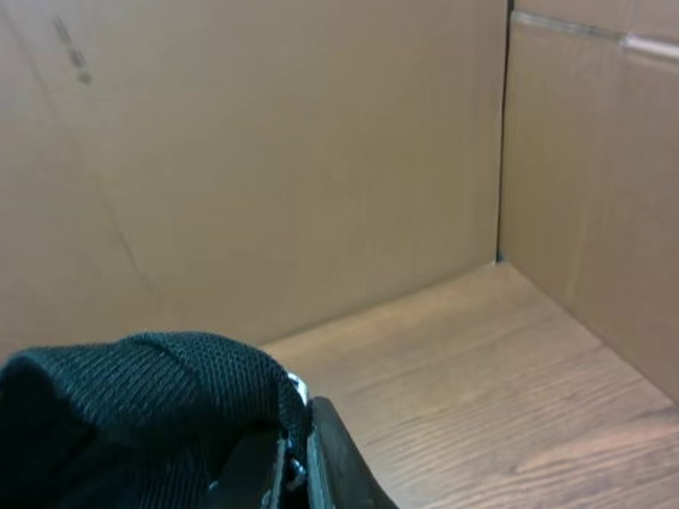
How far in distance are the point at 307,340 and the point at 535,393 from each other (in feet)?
1.309

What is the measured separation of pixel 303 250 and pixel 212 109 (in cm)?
29.0

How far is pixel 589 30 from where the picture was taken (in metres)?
0.602

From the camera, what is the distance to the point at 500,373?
77.4cm

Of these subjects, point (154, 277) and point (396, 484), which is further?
point (154, 277)

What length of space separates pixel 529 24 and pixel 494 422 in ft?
1.915

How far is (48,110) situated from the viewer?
544 mm

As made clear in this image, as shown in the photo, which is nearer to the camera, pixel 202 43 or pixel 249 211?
pixel 202 43

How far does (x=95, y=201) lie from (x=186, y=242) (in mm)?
148

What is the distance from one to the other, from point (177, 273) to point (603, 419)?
0.677m

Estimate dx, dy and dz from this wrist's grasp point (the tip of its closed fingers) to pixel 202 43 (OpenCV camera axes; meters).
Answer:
(-0.166, -0.307, 0.478)

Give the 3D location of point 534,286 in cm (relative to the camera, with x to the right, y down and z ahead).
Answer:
(37.3, 6.1, 92.4)

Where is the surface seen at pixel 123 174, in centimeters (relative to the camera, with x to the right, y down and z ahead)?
(-30.6, -11.4, 62.2)

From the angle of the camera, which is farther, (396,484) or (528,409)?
(528,409)

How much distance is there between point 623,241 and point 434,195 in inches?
11.51

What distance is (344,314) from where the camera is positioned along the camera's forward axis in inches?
36.39

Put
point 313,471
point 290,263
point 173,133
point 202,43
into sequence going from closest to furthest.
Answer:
point 313,471, point 202,43, point 173,133, point 290,263

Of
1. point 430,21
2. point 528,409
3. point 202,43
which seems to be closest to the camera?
point 202,43

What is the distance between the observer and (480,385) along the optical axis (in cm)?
76.2

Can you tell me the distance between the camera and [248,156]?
67.7cm

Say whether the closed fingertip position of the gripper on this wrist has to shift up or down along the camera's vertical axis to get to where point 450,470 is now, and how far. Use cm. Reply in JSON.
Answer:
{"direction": "down", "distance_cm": 26.7}

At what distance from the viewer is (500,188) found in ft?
2.903

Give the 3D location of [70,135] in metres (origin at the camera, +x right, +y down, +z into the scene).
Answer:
(-0.354, -0.157, 0.568)

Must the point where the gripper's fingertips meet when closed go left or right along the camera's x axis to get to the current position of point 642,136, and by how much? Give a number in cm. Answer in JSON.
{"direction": "right", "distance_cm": 37.6}

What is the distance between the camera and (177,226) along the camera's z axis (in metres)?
0.696

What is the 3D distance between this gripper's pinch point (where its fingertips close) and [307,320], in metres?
0.813

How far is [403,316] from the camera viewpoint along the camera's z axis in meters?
0.913
